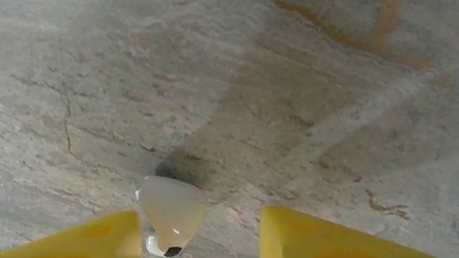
Measured at the fingertips, my distance to the earbud at [173, 206] is 0.008 m.
